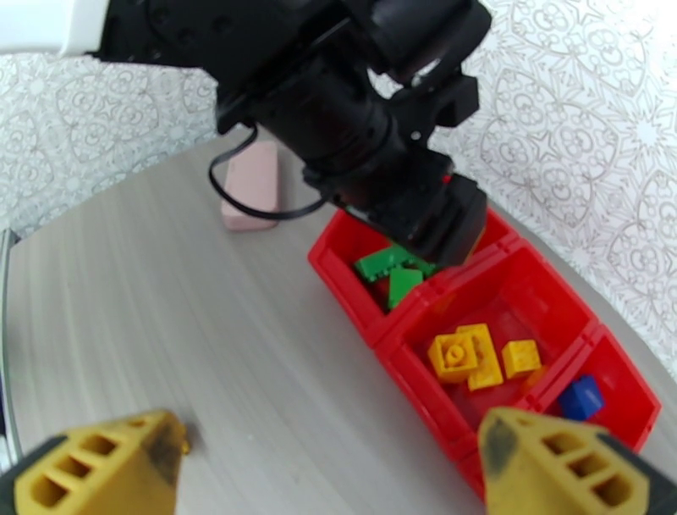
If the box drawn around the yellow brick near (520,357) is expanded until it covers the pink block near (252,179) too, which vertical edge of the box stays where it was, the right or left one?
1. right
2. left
1.
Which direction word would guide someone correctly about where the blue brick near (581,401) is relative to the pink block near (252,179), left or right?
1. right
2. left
1.
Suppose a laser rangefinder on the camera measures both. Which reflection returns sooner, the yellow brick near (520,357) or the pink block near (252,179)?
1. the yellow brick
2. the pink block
1.
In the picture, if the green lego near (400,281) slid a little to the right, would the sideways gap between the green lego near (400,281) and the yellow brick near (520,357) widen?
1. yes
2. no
2.
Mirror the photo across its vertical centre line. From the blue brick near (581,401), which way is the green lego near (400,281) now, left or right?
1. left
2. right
2.
